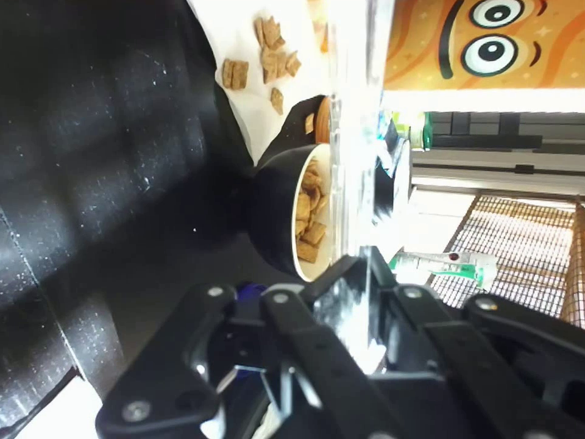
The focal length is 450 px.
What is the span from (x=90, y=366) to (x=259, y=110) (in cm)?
22.8

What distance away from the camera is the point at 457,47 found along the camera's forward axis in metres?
0.64

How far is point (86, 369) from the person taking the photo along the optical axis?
0.805 ft

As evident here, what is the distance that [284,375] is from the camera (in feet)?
0.35

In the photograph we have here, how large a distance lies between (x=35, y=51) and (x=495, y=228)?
2.31m

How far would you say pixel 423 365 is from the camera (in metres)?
0.11

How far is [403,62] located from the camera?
0.66m

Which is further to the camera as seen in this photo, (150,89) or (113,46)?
(150,89)

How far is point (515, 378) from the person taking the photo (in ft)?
0.29

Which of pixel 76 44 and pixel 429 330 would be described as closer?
pixel 429 330

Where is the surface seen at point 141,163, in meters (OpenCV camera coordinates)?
(-0.092, -0.034, 0.268)

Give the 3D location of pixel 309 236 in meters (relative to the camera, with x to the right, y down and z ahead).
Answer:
(0.015, 0.015, 0.395)

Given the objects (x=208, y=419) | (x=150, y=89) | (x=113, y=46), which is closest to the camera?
(x=208, y=419)

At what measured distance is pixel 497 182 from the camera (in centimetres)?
242.2

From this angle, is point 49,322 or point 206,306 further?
point 49,322

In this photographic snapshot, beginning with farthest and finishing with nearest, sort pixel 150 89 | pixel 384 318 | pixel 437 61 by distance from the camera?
1. pixel 437 61
2. pixel 150 89
3. pixel 384 318

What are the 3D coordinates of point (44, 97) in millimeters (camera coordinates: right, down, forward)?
(-117, -58, 207)

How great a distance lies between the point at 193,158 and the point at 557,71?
0.51 meters

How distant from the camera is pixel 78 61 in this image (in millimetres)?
221

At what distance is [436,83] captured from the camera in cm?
62.6

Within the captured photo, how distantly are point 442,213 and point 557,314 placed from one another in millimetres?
748

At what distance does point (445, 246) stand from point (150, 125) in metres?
2.04

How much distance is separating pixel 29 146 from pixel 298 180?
0.554 ft
